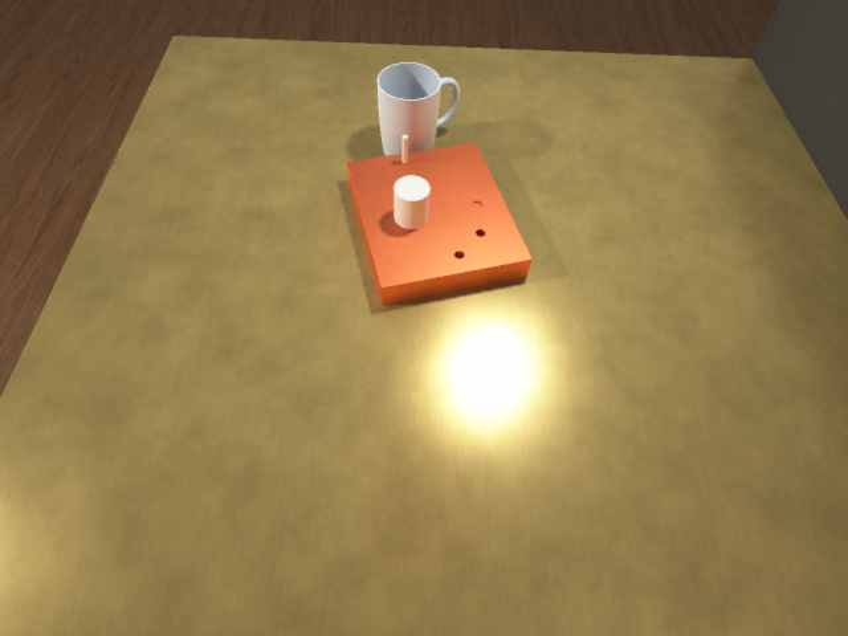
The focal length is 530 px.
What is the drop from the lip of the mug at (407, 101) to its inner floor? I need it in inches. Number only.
4.1

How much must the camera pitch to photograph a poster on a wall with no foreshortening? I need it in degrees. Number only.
57

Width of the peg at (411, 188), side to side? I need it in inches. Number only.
1.6

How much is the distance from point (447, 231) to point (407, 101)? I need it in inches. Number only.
6.7

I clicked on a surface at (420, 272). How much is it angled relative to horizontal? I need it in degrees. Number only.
1

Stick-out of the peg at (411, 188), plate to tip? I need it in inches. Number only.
1.8

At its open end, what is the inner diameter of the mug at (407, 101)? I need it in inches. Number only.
3.1

